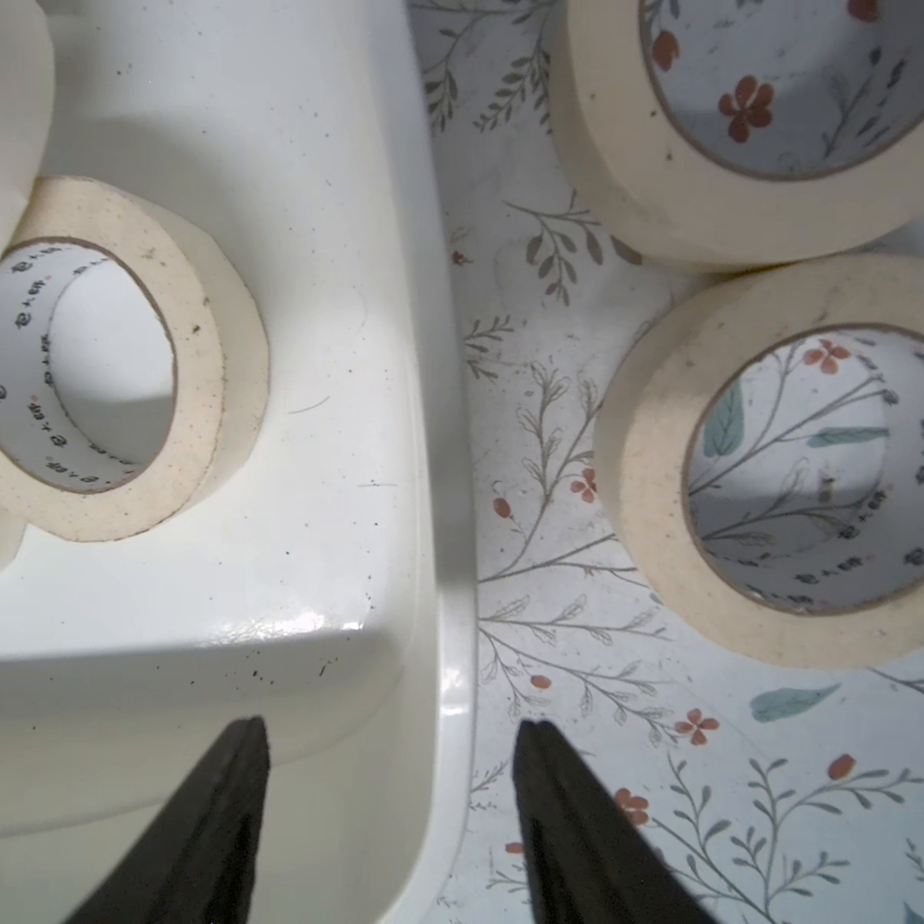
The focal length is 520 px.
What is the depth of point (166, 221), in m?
0.169
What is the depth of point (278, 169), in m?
0.189
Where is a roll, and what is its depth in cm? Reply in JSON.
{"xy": [831, 450], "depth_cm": 18.2}
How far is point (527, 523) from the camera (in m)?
0.204
